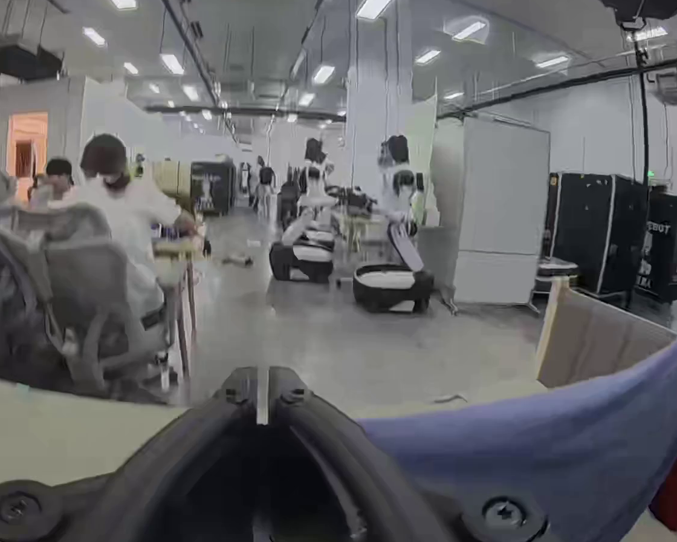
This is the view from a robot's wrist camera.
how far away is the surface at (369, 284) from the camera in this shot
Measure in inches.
117.8 in
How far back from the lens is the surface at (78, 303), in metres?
0.902 m
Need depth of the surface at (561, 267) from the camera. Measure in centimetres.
358.5 cm
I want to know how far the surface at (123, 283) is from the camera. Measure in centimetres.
93.8 cm
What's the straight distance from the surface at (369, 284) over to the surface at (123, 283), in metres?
2.261 m
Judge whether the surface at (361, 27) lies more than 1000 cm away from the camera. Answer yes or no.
No
